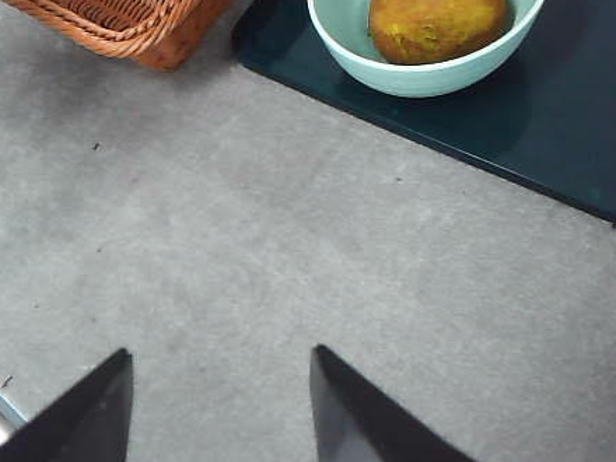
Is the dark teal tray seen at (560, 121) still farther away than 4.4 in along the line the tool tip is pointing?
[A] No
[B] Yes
[B] Yes
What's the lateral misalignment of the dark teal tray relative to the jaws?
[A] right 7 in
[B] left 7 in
[A] right 7 in
